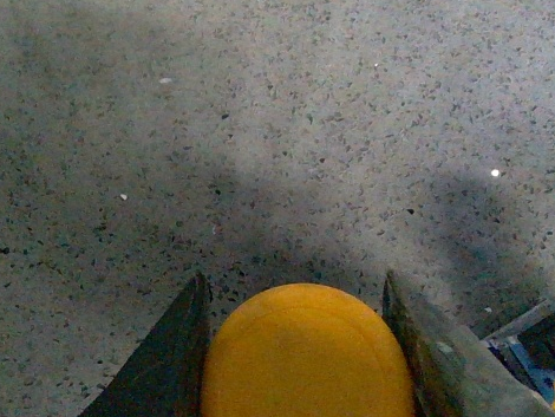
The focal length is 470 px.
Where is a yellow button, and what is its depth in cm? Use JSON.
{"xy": [306, 377], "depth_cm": 7.9}
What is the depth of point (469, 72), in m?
0.211
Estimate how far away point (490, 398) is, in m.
0.064
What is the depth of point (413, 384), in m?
0.084
